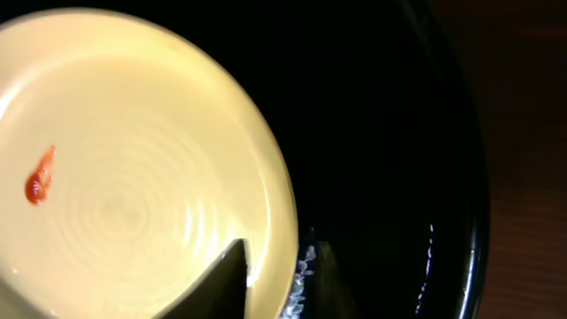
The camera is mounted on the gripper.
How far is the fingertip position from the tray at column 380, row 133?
~7.6 cm.
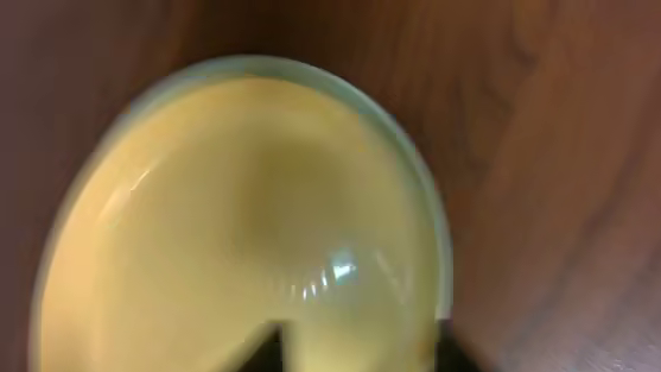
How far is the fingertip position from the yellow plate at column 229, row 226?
~11.6 cm.
